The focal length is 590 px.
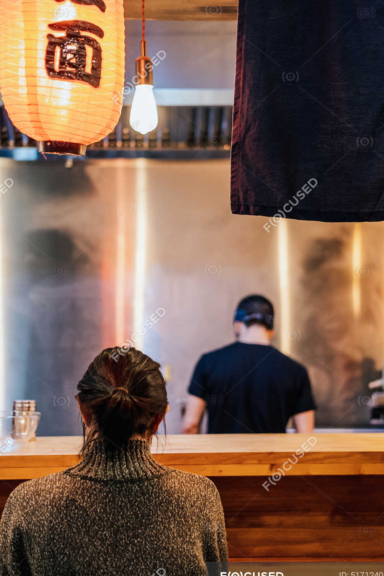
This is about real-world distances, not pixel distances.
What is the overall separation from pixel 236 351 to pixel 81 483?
2.45 m

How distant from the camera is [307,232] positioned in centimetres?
482

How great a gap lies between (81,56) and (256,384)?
7.34ft

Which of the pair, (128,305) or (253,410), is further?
(128,305)

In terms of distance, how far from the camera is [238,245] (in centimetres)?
477

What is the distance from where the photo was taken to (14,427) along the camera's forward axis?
2267 mm

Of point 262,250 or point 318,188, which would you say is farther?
point 262,250

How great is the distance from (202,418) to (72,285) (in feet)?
4.99

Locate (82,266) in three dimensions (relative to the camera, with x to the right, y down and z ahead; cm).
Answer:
(-86, -17, 466)

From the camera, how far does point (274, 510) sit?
2.30 metres

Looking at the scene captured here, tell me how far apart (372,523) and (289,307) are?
257cm

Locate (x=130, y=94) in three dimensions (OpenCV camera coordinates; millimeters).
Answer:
(-420, -1322, 4009)

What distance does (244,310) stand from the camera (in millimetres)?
3702

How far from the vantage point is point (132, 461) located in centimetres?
136

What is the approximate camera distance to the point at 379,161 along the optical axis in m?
2.13

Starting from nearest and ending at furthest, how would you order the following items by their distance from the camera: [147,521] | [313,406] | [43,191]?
[147,521], [313,406], [43,191]

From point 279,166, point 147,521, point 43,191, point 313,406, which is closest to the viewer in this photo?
point 147,521

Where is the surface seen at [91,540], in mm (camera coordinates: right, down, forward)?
(-221, 553, 1312)

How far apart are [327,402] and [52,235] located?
100 inches

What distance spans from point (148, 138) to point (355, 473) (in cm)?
313

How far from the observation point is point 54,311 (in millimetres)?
4609

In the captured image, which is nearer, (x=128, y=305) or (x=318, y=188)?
(x=318, y=188)

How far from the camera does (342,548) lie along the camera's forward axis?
2319 mm
